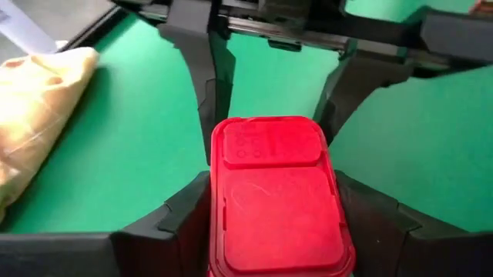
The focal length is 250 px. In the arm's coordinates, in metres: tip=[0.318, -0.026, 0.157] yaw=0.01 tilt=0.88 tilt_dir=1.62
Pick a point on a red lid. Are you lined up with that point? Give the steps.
Red lid: pixel (277, 193)
Where the gripper would land if lowered straight down: (271, 184)
Gap right in the image ≈ 0.002 m
Gap up in the image ≈ -0.009 m
Image right, in the arm's axes = (cos(yaw), sin(yaw)) = (cos(0.01), sin(0.01)) = (1.000, 0.010)
Image up, in the arm's axes = (-sin(yaw), cos(yaw)) = (-0.010, 1.000)
Move = gap right · image right + gap up · image up = 0.002 · (1.000, 0.010) + (-0.009) · (-0.010, 1.000) = (0.002, -0.009) m
Goal = tip + move = (0.318, -0.026) + (0.002, -0.009) = (0.320, -0.035) m
Length of the move = √(0.002² + (-0.009)²) = 0.009 m
Lined up (within 0.02 m)? 0.009 < 0.02, so yes
